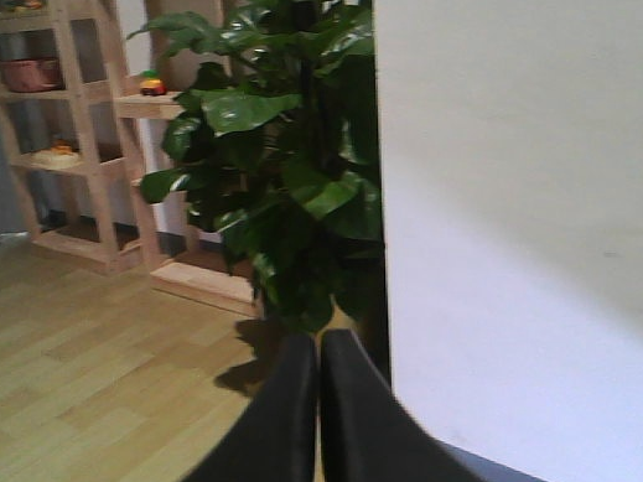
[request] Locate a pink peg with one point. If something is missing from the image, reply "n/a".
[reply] n/a
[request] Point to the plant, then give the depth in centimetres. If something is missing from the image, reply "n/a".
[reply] (284, 161), 161 centimetres
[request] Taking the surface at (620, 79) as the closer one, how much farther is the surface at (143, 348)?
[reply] Approximately 126 centimetres.
